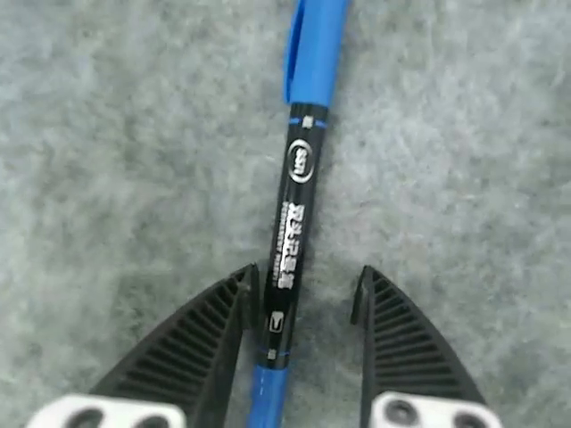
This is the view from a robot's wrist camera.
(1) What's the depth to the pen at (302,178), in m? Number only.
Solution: 0.115
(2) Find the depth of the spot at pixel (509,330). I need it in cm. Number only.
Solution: 12.2
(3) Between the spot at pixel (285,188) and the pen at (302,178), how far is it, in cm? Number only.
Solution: 0.6
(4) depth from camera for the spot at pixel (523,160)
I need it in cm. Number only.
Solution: 11.9
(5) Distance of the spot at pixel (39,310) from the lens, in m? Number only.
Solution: 0.132
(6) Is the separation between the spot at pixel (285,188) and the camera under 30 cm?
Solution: Yes
